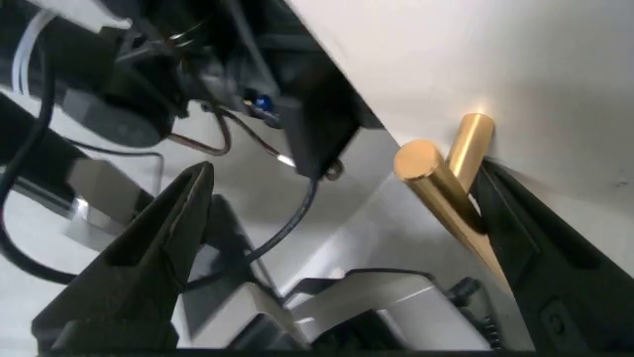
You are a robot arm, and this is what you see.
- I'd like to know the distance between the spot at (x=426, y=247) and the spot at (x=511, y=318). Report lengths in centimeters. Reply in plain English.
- It's about 21.3 centimetres.
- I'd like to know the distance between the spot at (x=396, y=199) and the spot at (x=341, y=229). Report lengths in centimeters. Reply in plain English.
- It's about 17.6 centimetres.
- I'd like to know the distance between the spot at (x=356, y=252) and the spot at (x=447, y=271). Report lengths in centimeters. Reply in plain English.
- It's about 23.5 centimetres.
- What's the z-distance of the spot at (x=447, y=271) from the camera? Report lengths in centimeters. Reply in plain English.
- Depth: 71.7 centimetres.
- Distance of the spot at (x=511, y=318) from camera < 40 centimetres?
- No
